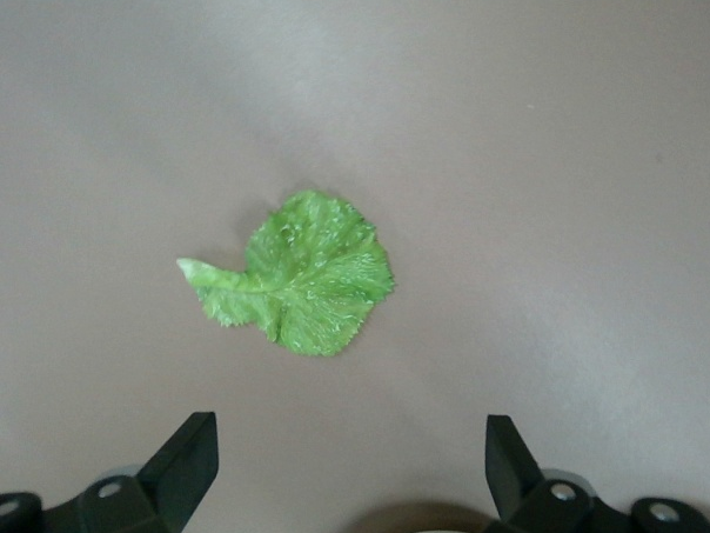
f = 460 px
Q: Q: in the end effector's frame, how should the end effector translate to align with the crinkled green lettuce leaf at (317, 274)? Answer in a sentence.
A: I'd say 3.9 cm to the left and 3.9 cm up.
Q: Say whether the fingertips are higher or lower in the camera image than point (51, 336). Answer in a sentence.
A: In the camera image, the fingertips appear lower than point (51, 336).
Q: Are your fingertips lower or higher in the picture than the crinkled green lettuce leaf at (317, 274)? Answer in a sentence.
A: The fingertips are lower in the picture.
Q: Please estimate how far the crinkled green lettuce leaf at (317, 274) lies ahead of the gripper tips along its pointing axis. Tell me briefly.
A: The crinkled green lettuce leaf at (317, 274): 20.1 cm.
